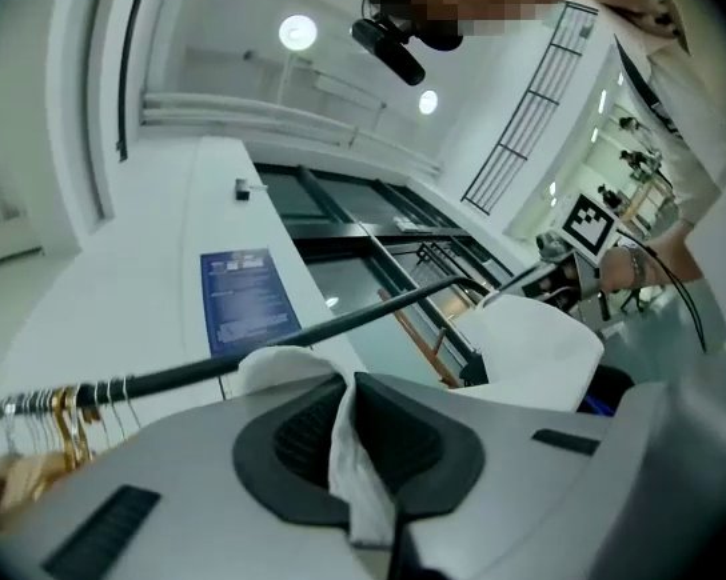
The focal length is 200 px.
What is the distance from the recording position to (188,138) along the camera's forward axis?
1507 millimetres

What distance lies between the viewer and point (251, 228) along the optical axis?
2.957 feet

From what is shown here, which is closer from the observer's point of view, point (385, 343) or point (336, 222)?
point (385, 343)

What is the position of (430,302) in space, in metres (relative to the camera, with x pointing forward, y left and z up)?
(1.519, -0.517, -0.095)

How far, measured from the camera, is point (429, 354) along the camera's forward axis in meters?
0.658

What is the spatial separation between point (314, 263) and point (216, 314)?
1044 millimetres

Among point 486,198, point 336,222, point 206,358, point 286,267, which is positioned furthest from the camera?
point 486,198

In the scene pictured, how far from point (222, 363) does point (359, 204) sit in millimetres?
2960

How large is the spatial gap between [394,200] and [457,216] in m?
1.300

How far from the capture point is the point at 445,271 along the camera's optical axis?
2186 mm

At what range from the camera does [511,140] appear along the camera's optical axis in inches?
129.82

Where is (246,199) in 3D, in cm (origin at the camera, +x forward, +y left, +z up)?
(105.2, 71.5, 55.3)

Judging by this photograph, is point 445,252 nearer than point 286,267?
No

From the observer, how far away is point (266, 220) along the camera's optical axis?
994 millimetres

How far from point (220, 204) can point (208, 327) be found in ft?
2.632

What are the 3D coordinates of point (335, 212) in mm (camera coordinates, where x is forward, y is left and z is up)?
(2154, 304, 872)

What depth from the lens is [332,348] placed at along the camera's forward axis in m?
0.668

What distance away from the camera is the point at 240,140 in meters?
1.925

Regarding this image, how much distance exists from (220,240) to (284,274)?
350mm

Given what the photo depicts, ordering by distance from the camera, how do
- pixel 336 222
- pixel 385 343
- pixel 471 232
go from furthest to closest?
pixel 471 232, pixel 336 222, pixel 385 343

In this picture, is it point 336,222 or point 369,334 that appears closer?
point 369,334

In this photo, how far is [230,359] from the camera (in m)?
0.192

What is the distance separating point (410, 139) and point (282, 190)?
3570 mm
